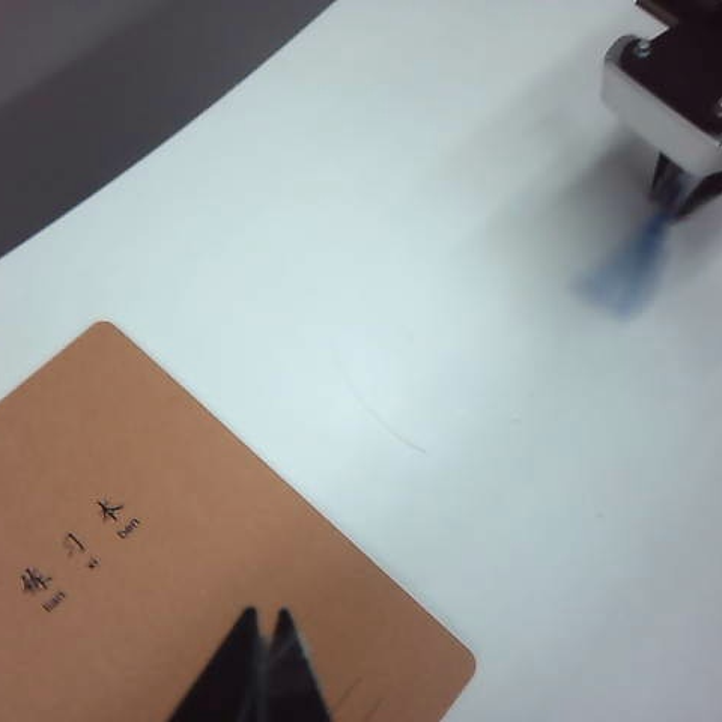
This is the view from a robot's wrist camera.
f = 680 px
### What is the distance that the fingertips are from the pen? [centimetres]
about 36.3cm

